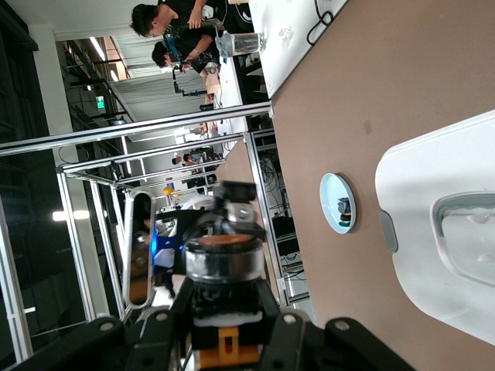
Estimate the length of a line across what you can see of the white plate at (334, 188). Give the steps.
Actual size ≈ 18.8 cm
Opposite edges: (330, 173), (345, 232)
Size in pixels = √((345 − 330)² + (232 − 173)²) = 61 px
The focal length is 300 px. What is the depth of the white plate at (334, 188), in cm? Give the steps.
Distance from the camera = focal length × actual size / size in pixels = 300 × 18.8 / 61 = 92.5 cm
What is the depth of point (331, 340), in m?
0.103
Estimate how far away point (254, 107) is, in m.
1.410
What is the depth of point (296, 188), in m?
1.292
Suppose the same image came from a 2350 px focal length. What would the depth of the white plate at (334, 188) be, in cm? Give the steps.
Distance from the camera = focal length × actual size / size in pixels = 2350 × 18.8 / 61 = 724.3 cm
